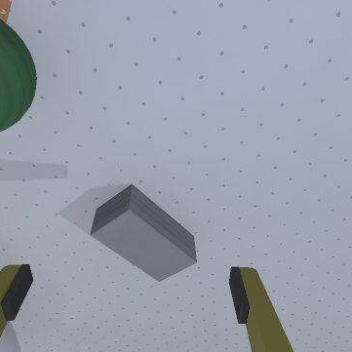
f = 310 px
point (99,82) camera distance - 13.0 centimetres
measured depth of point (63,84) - 13.0 centimetres
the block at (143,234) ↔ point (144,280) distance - 7.2 centimetres
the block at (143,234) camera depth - 15.9 centimetres
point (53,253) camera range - 19.6 centimetres
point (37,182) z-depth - 16.1 centimetres
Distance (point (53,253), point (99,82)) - 12.0 centimetres
